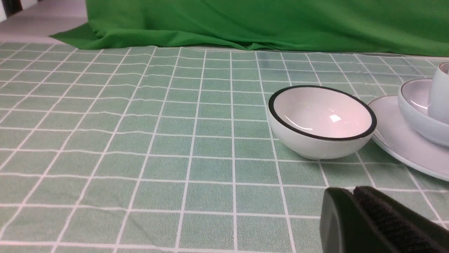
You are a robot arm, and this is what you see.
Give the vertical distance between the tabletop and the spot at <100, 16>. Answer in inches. 1.8 inches
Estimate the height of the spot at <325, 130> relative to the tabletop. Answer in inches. 0.9 inches
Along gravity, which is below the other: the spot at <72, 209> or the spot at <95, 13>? The spot at <72, 209>
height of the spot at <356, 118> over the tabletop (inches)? 1.6 inches
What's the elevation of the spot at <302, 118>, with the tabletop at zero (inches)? 1.1 inches
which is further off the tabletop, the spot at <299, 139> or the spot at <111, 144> The spot at <299, 139>
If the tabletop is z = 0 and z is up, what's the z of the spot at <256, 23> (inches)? 1.8 inches
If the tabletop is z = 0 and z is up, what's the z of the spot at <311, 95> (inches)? 1.7 inches
